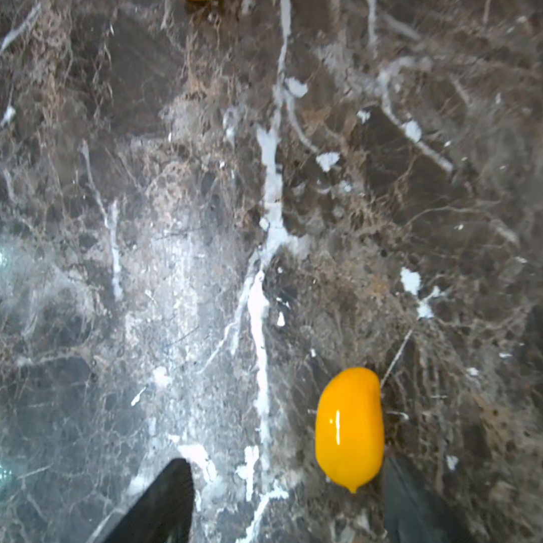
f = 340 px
will need to grip the small oval yellow-orange fruit at pixel 350,438, how wide is it
Options: 2.4 cm | 9.5 cm | 4.8 cm
2.4 cm
